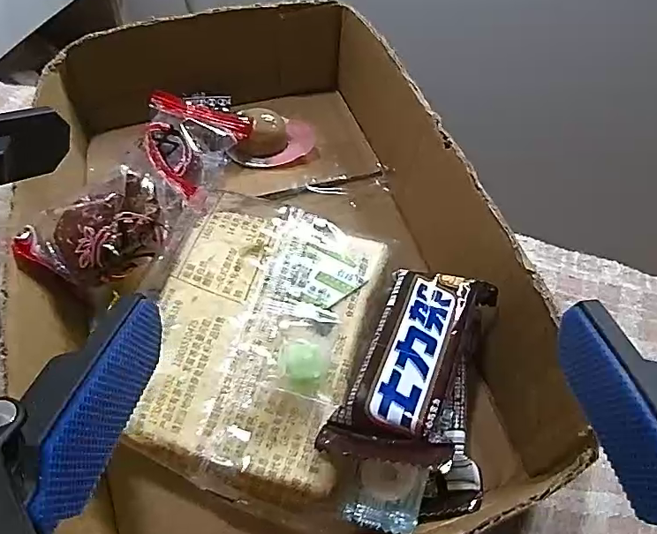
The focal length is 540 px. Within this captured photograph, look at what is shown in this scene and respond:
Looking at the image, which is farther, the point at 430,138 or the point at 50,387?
the point at 430,138

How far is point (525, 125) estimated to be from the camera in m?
0.622

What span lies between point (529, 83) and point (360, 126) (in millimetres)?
384

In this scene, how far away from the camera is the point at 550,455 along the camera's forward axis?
173 mm

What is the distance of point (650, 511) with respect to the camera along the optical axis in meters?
0.071

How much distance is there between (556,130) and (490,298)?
50.4 centimetres

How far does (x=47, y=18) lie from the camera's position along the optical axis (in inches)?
23.02

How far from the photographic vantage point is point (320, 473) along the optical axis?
0.526 feet

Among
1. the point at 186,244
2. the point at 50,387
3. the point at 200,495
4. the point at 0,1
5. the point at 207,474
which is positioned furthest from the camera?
the point at 0,1

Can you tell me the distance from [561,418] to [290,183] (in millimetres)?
166

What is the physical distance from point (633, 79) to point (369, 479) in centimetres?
54.5

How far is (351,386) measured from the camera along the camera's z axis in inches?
6.98

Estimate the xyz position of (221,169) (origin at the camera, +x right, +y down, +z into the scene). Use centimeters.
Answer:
(-5.1, -4.5, 25.3)

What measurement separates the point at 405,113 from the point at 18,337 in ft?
0.595

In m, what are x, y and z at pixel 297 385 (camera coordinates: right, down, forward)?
(-0.010, 0.039, 0.175)

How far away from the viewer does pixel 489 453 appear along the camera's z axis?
193 millimetres

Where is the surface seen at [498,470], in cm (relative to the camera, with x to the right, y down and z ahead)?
(6.2, 8.0, 19.0)

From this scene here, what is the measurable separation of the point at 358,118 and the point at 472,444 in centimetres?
17.8

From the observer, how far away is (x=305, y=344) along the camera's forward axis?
0.183 meters

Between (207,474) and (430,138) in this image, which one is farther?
(430,138)

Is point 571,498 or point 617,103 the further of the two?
point 617,103

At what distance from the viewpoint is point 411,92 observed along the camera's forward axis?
22.3cm

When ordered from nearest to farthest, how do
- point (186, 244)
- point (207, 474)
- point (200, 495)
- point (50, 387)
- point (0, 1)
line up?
point (50, 387)
point (207, 474)
point (200, 495)
point (186, 244)
point (0, 1)
